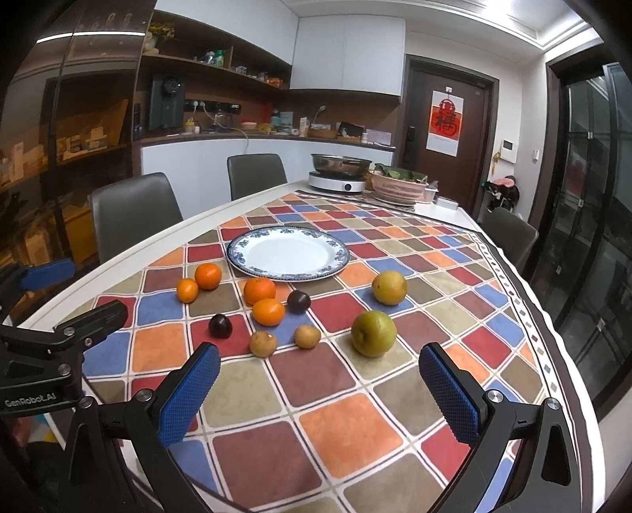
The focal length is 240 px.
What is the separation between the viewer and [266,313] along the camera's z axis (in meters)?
0.263

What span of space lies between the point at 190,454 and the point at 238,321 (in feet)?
0.554

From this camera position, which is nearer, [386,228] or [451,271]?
[451,271]

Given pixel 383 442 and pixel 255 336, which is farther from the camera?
pixel 255 336

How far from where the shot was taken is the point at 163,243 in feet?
1.465

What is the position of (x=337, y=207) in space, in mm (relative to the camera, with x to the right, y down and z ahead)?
(57, -207, 761)

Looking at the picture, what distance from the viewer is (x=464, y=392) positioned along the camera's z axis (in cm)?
6.8

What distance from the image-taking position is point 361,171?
0.925 m

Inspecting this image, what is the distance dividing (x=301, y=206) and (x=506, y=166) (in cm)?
225.9

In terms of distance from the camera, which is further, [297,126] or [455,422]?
[297,126]

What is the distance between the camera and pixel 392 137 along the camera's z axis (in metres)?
1.976

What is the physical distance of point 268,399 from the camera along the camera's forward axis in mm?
193

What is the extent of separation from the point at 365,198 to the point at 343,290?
0.681 m

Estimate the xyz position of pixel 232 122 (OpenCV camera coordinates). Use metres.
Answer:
(-0.683, -1.167, 1.554)

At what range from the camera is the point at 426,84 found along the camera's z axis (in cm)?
175.0

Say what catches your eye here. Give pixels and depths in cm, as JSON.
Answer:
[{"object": "induction cooker", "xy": [336, 184], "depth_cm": 91.4}, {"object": "steel pot", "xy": [341, 164], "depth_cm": 88.2}, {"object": "checkered tablecloth", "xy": [336, 426], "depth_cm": 17.6}]

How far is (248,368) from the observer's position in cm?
22.1

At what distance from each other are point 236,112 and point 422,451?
2.230 meters
